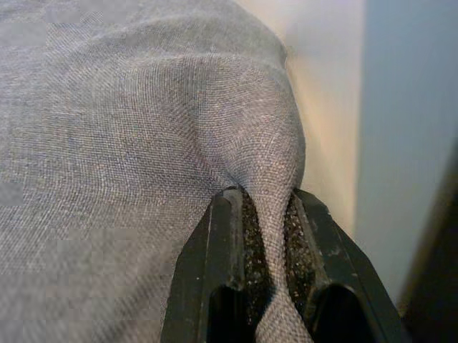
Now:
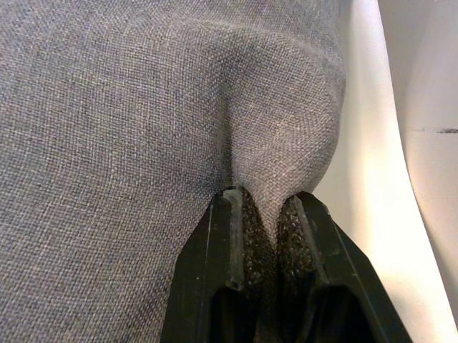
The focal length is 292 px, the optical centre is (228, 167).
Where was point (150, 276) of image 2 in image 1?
moved
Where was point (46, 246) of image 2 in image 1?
moved
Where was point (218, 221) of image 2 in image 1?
on the gripper
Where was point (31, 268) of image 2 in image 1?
moved
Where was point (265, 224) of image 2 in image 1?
moved
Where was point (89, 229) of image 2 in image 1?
moved
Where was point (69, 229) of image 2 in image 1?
moved
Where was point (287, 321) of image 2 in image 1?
on the gripper
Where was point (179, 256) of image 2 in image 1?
on the gripper
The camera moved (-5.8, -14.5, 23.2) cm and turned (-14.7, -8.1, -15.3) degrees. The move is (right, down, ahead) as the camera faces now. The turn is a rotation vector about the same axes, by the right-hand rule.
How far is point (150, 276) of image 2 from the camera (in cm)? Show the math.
Match in image 1: it moved, so can't triangulate
Depth by eye ≈ 7.8 cm
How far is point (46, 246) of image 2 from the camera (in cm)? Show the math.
Match in image 1: it moved, so can't triangulate
Depth by eye ≈ 7.0 cm
